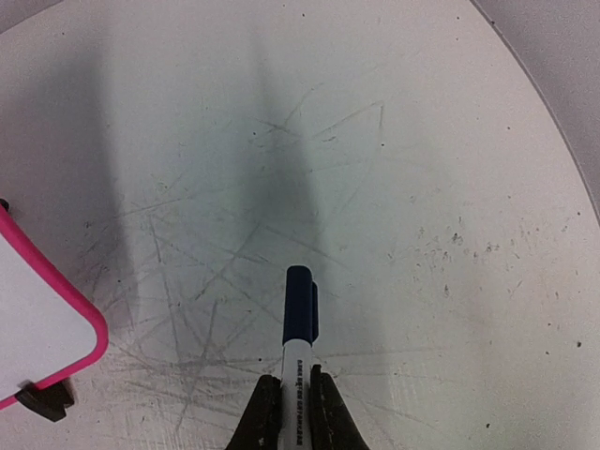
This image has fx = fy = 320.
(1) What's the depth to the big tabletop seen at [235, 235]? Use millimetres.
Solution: roughly 182 millimetres
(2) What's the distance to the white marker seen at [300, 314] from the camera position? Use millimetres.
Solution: roughly 123 millimetres
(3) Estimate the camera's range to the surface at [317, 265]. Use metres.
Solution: roughly 0.177 metres
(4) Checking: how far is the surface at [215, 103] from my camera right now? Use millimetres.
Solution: roughly 211 millimetres
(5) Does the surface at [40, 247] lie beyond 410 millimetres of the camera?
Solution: no
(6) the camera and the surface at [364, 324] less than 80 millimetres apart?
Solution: no
